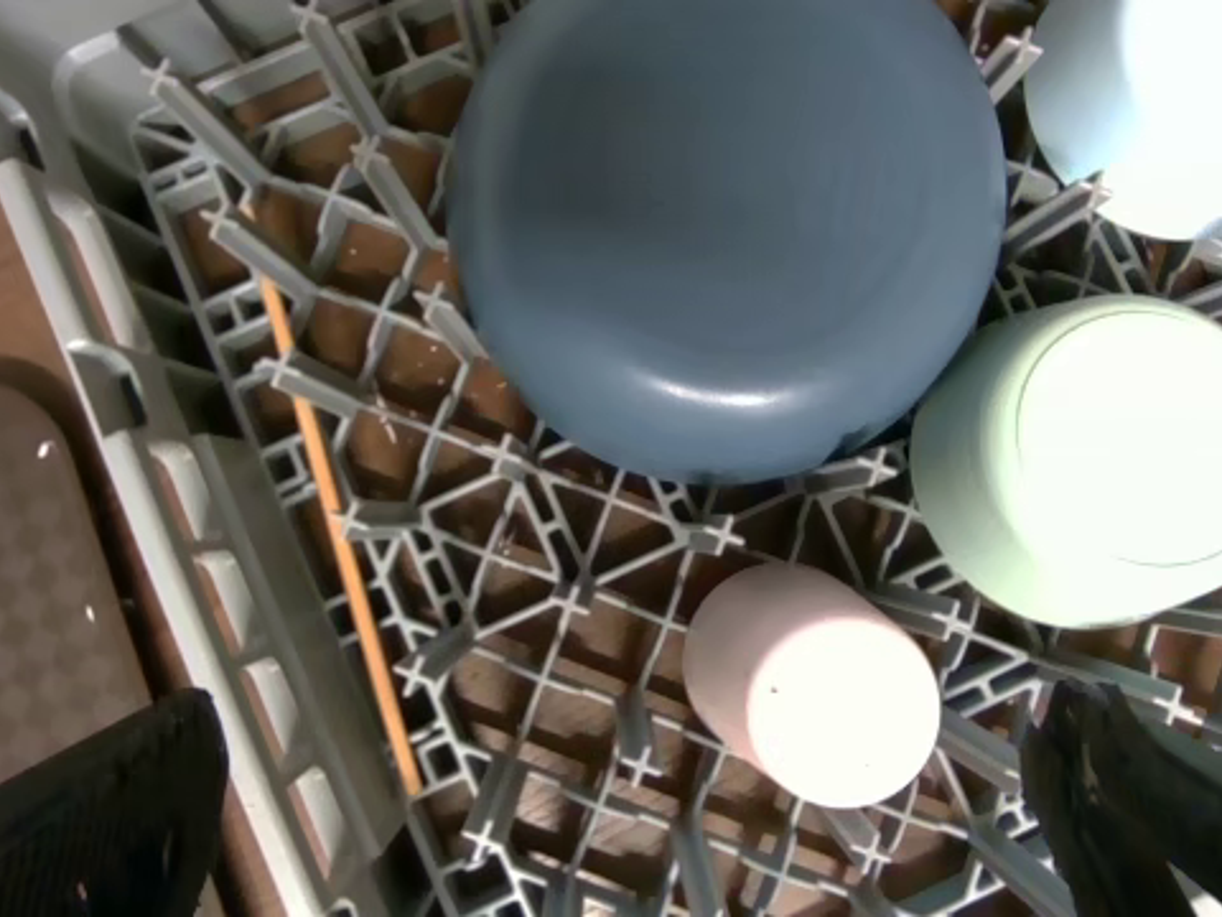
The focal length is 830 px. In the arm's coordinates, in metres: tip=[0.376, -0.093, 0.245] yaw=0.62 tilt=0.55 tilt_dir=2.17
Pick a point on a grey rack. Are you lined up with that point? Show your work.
Grey rack: at (719, 844)
Spot straight below the gripper: (610, 612)
Gap right in the picture ≈ 0.045 m
Gap up in the picture ≈ -0.092 m
Picture right, in the arm's axes = (cos(yaw), sin(yaw)) = (cos(0.62), sin(0.62)) = (0.814, 0.581)
Picture up, in the arm's axes = (-sin(yaw), cos(yaw)) = (-0.581, 0.814)
Move = gap right × picture right + gap up × picture up = 0.045 × (0.814, 0.581) + (-0.092) × (-0.581, 0.814) = (0.090, -0.049) m
New position = tip + move = (0.376, -0.093) + (0.090, -0.049) = (0.466, -0.142) m
Length of the move = √(0.090² + (-0.049)²) = 0.102 m
Lined up (within 0.02 m)? 0.102 ≥ 0.02, so no
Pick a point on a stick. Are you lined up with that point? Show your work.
Stick: at (319, 459)
Spot straight below the gripper: (610, 612)
Gap right in the picture ≈ -0.114 m
Gap up in the picture ≈ 0.061 m
Picture right, in the arm's axes = (cos(yaw), sin(yaw)) = (cos(0.62), sin(0.62)) = (0.814, 0.581)
Picture up, in the arm's axes = (-sin(yaw), cos(yaw)) = (-0.581, 0.814)
Move = gap right × picture right + gap up × picture up = -0.114 × (0.814, 0.581) + 0.061 × (-0.581, 0.814) = (-0.128, -0.017) m
New position = tip + move = (0.376, -0.093) + (-0.128, -0.017) = (0.248, -0.110) m
Length of the move = √((-0.128)² + (-0.017)²) = 0.129 m
Lined up (within 0.02 m)? 0.129 ≥ 0.02, so no
